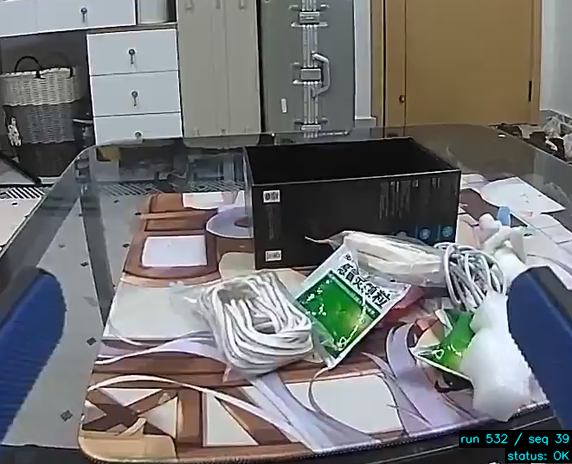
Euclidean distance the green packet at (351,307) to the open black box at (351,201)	4.5 in
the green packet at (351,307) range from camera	13.1 in
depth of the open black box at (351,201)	16.5 in
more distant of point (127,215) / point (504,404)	point (127,215)
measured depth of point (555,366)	3.6 in
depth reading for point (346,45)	72.4 in
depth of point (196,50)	71.5 in
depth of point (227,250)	18.4 in
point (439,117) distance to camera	99.9 in
